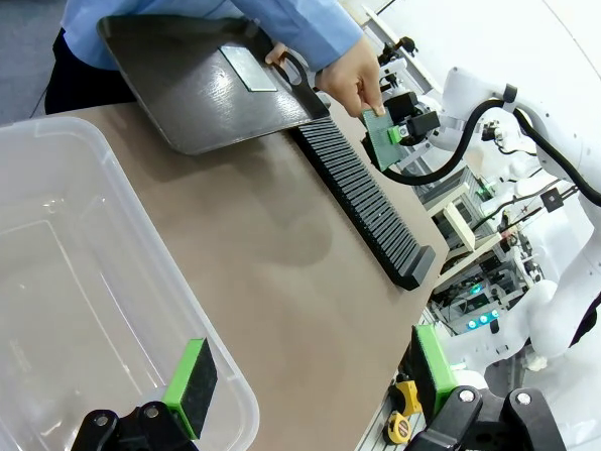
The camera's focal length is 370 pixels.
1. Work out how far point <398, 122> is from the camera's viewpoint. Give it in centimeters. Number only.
57.8
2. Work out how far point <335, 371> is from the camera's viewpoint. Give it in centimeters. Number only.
49.6
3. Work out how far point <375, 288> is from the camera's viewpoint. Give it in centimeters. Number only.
67.7
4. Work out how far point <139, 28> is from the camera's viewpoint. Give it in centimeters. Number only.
47.3
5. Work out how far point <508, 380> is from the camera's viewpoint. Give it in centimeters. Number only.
325.4
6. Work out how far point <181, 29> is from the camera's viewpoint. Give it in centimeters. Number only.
54.5
